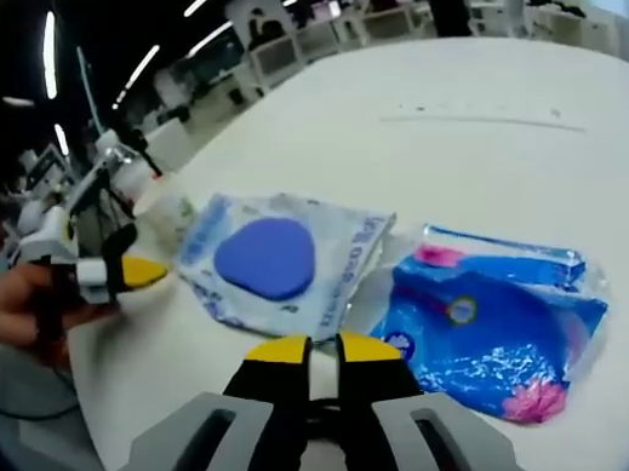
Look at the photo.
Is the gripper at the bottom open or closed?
Slightly open.

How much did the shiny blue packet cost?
I can't tell the price of the shiny blue packet from this photo.

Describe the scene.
A white table holds a pale packet with a rounded blue patch and a shiny blue packet with pink flowers. A gripper with yellow tips is at the bottom, and a hand is near another yellow-tipped device on the left. Behind the table is a room with ceiling lights and office-like furniture.

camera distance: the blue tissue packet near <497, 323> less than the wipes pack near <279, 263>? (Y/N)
Y

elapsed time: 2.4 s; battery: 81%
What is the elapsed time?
The elapsed time is 2.4 s.

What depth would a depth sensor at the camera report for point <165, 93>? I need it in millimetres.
It's roughly 3435 millimeters from the lens.

